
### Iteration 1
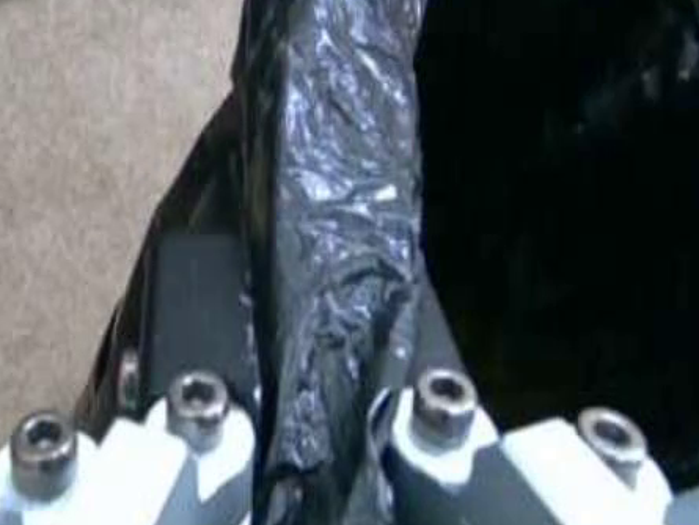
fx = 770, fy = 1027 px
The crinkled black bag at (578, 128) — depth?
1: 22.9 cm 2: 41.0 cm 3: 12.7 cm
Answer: 1
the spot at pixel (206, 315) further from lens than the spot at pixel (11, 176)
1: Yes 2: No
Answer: 2
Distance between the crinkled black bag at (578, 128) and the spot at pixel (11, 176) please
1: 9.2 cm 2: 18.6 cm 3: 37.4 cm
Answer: 3
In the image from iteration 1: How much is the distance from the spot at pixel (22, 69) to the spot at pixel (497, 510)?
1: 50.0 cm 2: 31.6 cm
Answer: 1
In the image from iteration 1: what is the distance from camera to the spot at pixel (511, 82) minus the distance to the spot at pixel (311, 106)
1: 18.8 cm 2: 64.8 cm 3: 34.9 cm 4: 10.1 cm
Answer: 4

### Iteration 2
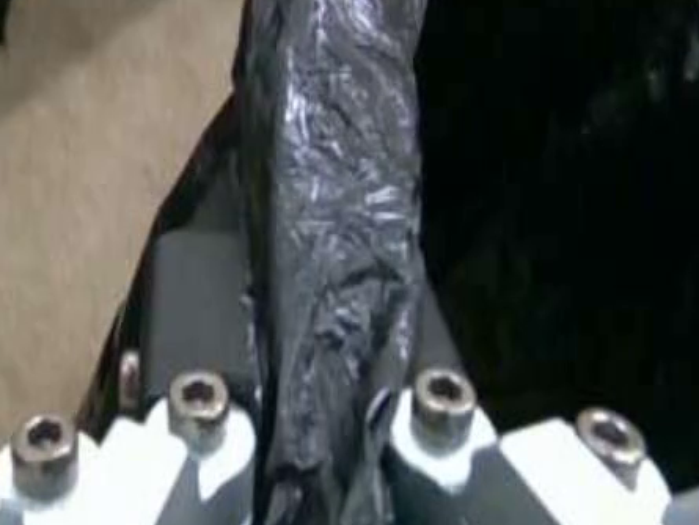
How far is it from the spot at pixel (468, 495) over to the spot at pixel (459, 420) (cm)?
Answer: 0.7 cm
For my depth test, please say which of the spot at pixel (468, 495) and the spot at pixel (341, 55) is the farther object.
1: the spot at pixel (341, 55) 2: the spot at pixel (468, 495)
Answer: 1
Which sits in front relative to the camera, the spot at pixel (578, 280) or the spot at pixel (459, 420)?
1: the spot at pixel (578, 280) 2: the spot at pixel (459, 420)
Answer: 2
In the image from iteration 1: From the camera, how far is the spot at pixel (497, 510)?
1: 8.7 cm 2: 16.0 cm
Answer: 1
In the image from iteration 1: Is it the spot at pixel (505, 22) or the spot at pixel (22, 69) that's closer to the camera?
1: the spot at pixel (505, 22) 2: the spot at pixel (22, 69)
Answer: 1

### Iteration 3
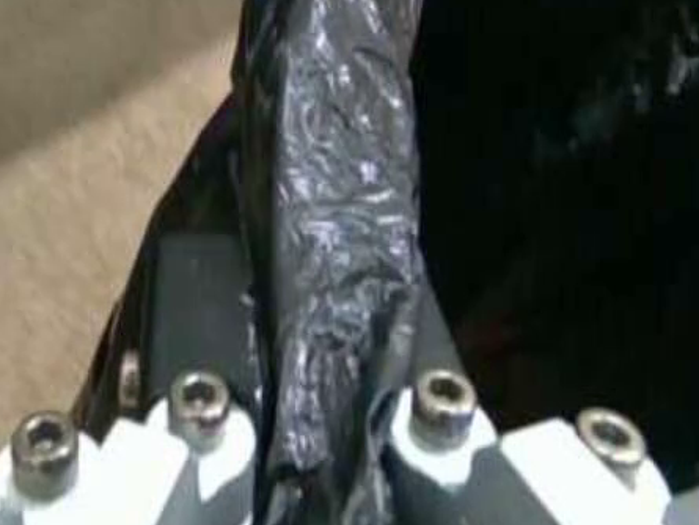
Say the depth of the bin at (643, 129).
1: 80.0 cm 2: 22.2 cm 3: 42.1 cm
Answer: 2
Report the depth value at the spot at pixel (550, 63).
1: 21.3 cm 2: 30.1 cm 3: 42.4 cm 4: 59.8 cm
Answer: 1
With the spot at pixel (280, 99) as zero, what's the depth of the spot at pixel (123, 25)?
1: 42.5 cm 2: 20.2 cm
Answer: 1
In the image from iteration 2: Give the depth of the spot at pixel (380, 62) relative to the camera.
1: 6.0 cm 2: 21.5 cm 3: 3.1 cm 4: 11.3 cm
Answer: 4
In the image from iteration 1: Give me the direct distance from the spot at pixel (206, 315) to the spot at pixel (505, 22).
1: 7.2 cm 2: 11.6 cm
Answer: 2
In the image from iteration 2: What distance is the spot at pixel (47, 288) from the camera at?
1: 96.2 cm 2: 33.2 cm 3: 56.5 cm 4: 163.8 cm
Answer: 3
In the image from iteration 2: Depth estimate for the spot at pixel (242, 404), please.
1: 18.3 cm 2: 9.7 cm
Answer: 2
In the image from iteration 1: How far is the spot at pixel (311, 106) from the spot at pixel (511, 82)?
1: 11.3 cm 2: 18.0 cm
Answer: 1
